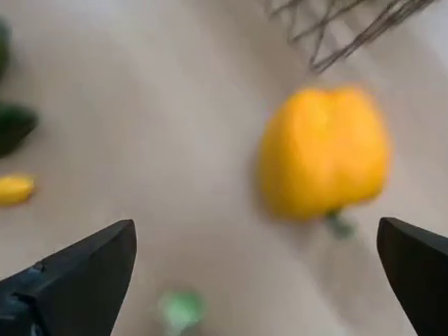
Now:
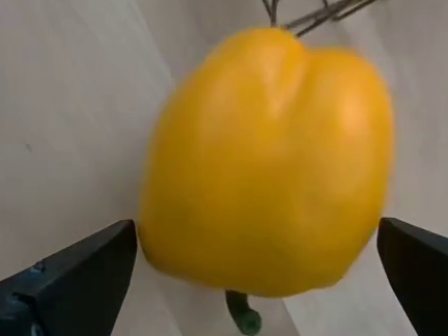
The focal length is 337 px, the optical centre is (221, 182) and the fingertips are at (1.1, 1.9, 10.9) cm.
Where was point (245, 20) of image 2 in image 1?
[300, 78]
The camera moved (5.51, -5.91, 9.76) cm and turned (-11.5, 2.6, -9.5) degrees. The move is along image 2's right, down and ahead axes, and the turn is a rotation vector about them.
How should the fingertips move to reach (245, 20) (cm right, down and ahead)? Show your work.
Same point in image 1: (300, 78)
Lens distortion: small
Without the rotation = (300, 78) rotated by (11.5, -2.6, 9.5) degrees = (313, 15)
Disparity in x = 313 − 245 = 68 px
Pixels from centre = 313 − 221 = 92 px
Depth = (focal length × move right − pixels from centre × move ahead) / disparity = (337 × 5.51 − 92 × 9.76) / 68 = (1856.87 − 897.92) / 68 = 958.95 / 68 = 14.1 cm
Right of the camera = (x − centre x) × depth / focal length = (245 − 221) × 14.1 / 337 = 1.0 cm
Down from the camera = (y − centre y) × depth / focal length = (20 − 182) × 14.1 / 337 = -6.8 cm
From the fingertips = (right, down, depth) − fingertips = (1.0, -6.8, 14.1) − (1.1, 1.9, 10.9) = (-0.1, -8.7, 3.2) cm
Between the fingers? no
